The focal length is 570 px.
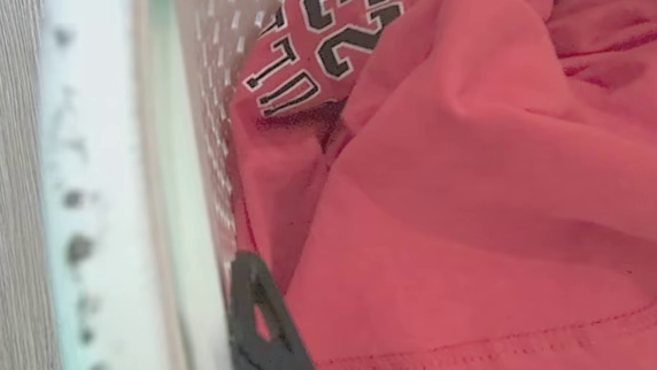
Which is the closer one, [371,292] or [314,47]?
[371,292]

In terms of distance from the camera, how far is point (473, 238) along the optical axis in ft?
0.484

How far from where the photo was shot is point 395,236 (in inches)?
5.79

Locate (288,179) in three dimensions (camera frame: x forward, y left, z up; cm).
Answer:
(16.9, 1.2, 0.2)

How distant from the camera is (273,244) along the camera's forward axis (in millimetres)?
165

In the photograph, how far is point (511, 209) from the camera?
0.141 m

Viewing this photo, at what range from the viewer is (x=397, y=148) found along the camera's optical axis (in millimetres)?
135

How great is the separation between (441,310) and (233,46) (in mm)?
93

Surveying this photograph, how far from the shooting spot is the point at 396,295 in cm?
14.8

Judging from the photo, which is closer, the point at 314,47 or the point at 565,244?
the point at 565,244

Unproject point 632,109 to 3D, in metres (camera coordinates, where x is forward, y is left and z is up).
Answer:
(0.165, -0.080, 0.020)

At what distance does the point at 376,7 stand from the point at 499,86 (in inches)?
2.19

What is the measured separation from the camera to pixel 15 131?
13.46 inches

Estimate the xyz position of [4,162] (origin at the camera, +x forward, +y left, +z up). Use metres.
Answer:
(0.337, 0.212, 0.016)

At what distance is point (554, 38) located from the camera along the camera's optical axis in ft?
0.625

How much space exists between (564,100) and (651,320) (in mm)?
61

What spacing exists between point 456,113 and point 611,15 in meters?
0.096

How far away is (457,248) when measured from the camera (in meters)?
0.149

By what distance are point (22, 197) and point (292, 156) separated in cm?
25.0
